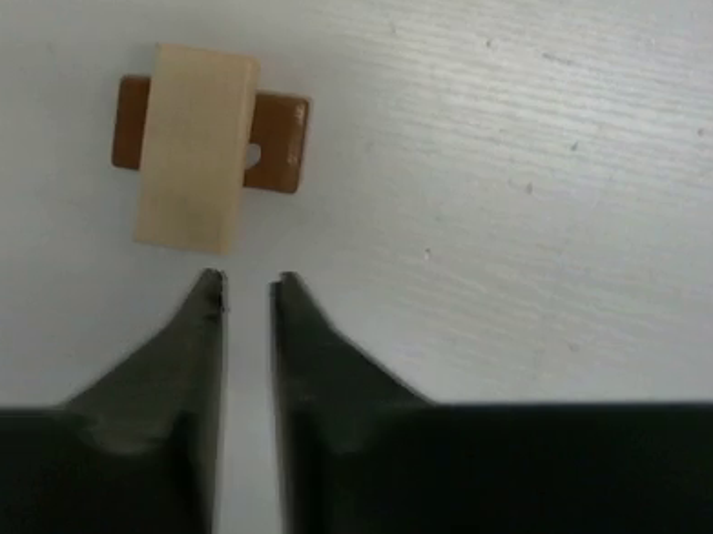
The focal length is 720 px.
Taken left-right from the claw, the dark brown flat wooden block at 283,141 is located one centimetre to the right.
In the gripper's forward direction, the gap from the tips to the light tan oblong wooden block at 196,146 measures six centimetres.
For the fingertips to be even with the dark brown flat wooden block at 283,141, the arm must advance seven centimetres.
